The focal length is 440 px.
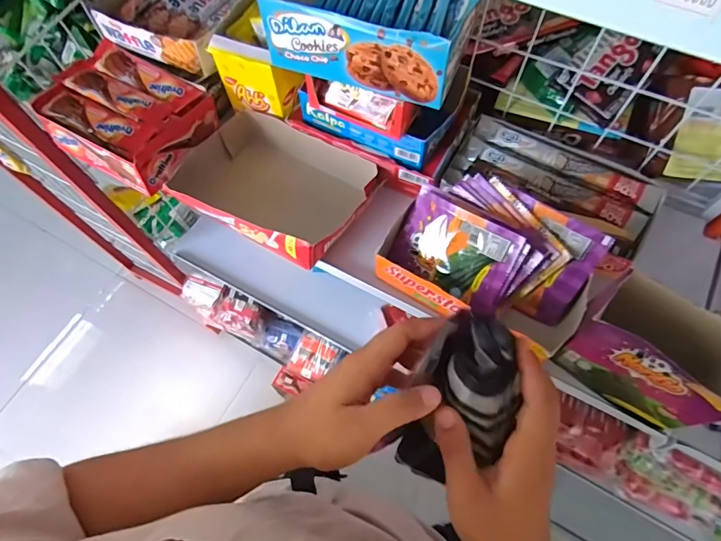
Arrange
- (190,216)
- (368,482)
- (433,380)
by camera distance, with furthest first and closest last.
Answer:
1. (190,216)
2. (368,482)
3. (433,380)

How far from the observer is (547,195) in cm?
53.1

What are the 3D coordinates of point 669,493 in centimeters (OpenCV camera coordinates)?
(50.5, 36.5, 72.7)

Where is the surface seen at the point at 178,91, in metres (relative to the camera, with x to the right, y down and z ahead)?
(-0.234, -0.230, 0.571)

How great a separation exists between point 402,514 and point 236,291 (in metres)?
0.761

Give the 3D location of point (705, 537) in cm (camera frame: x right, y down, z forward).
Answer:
(56.5, 43.8, 72.9)

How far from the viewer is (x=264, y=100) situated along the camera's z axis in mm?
583

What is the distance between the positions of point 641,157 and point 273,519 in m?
0.591

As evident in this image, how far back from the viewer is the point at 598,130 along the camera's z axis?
22.18 inches

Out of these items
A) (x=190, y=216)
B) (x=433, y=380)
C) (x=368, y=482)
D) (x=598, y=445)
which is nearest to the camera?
(x=433, y=380)

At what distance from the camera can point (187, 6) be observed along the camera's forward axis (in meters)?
0.600

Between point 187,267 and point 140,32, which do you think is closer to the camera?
point 140,32

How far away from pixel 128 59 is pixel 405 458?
1.937 ft

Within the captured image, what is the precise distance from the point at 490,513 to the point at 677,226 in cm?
51.5

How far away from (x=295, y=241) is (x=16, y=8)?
2.549ft

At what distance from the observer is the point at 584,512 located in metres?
1.194

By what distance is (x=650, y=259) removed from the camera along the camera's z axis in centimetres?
63.1

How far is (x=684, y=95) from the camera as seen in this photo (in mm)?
531

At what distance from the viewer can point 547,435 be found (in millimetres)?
293

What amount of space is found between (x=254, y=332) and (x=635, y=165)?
890 millimetres

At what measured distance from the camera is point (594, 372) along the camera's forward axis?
449mm

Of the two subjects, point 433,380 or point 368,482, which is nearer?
point 433,380

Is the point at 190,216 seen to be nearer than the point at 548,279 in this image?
No
